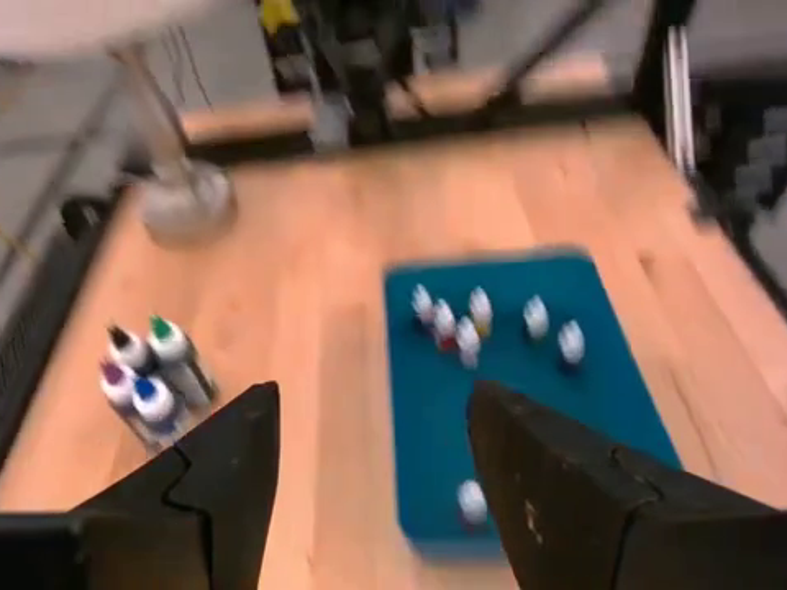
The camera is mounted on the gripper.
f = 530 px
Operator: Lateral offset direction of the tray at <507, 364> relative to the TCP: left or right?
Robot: Right.
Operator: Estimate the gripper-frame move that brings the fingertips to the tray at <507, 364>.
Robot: 0.157 m right, 0.162 m down and 0.333 m forward.
